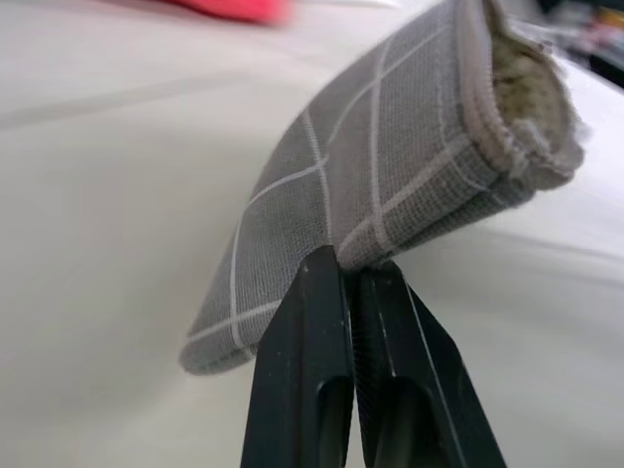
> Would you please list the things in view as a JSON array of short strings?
["grey checked fabric item", "black gripper jaws", "white surface", "blurry red object", "blurry dark object"]
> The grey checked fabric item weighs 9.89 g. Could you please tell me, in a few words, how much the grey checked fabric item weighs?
9.89 g
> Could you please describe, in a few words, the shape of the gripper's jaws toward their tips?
Tapered, narrowing toward the tips
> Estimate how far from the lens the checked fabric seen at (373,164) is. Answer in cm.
8.0
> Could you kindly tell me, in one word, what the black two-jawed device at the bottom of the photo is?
Gripper
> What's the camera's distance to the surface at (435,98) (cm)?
6.9
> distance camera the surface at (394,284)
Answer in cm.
7.0
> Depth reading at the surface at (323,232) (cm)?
9.8
